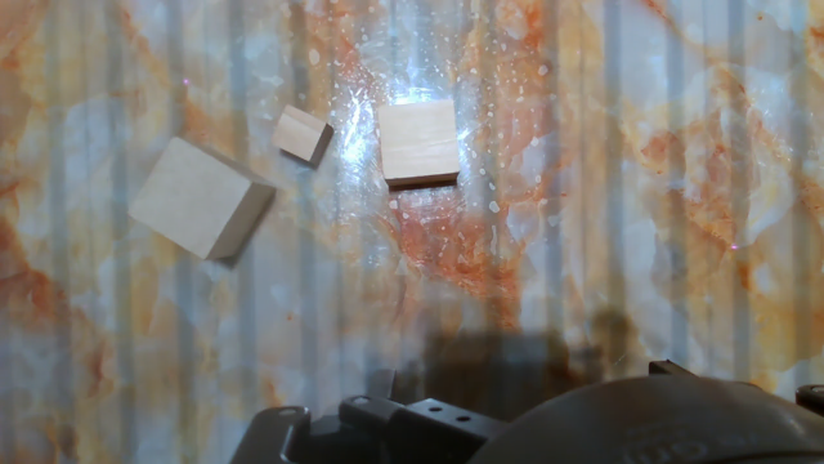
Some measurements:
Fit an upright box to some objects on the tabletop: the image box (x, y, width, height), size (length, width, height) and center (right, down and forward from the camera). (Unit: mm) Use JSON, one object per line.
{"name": "wooden block", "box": [129, 138, 145, 121], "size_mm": [63, 62, 62], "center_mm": [-135, -23, 400]}
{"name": "wooden block", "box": [272, 106, 61, 59], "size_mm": [34, 29, 30], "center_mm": [-76, -67, 414]}

